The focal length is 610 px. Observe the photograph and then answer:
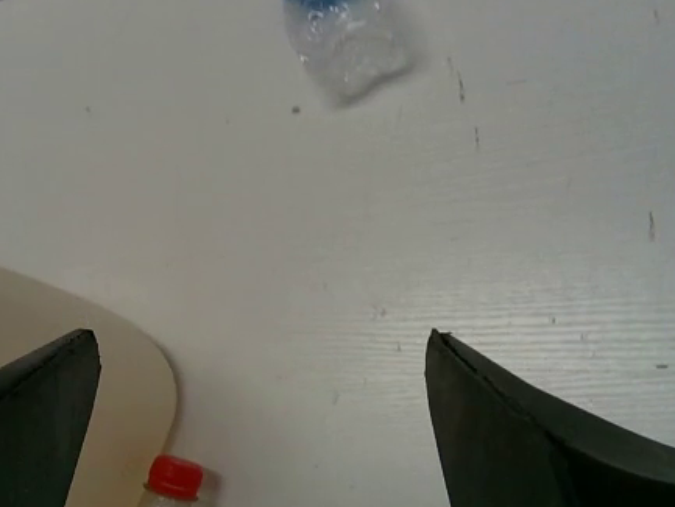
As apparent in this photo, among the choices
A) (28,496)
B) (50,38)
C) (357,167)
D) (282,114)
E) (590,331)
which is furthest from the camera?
(50,38)

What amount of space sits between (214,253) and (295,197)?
0.069 m

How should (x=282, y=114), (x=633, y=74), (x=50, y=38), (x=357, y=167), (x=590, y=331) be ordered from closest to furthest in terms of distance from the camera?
(x=590, y=331) < (x=633, y=74) < (x=357, y=167) < (x=282, y=114) < (x=50, y=38)

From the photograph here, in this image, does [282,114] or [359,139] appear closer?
[359,139]

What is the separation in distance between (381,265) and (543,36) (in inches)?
6.33

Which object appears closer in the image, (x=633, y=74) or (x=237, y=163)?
(x=633, y=74)

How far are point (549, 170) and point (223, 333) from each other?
0.217 metres

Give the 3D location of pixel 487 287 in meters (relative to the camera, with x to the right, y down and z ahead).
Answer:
(0.080, 0.019, 0.334)

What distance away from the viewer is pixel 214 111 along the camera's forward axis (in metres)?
0.451

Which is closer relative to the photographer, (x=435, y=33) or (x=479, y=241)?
(x=479, y=241)

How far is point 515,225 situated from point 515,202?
0.044 feet

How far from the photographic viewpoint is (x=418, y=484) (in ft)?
1.043

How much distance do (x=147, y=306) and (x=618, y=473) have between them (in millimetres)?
392

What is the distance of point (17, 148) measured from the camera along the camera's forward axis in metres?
0.536

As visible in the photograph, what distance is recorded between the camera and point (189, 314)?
40.7 cm

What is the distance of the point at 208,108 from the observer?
453 mm

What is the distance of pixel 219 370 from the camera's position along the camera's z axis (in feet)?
1.262

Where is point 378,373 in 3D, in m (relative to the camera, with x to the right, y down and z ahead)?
(0.022, 0.067, 0.343)

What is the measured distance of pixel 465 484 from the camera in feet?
0.385

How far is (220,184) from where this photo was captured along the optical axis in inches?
16.84

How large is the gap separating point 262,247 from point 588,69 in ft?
0.707

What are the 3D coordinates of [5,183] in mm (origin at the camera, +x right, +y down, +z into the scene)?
(-300, -64, 530)

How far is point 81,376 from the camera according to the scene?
13.2 cm
